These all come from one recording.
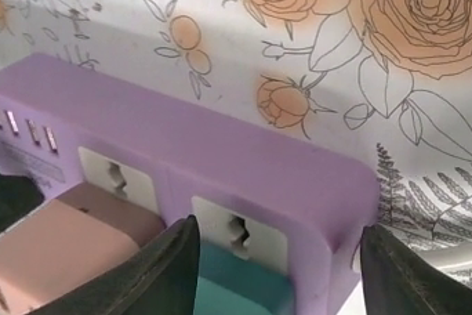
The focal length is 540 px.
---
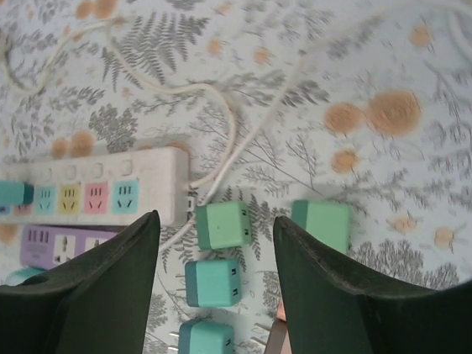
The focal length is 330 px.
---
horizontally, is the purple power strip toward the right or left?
left
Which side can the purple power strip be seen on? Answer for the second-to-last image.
right
